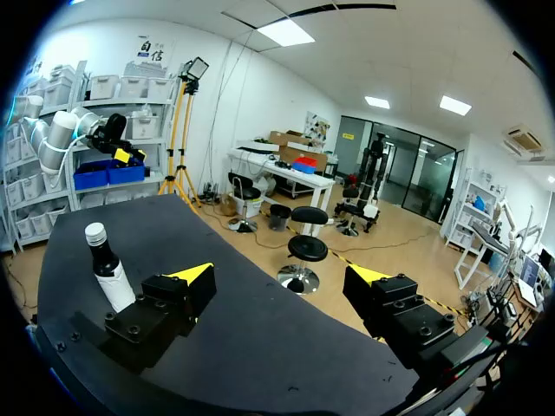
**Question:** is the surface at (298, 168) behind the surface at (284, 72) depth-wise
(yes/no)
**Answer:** No.

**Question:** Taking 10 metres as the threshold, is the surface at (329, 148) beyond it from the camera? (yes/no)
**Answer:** No.

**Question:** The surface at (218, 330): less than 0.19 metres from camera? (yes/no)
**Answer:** No.

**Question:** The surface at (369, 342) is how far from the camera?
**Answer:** It's 0.26 metres away.

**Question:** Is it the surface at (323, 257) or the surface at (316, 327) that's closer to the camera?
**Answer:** The surface at (316, 327) is closer.

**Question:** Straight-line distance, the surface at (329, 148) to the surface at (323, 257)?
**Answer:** That's roughly 4.79 metres.

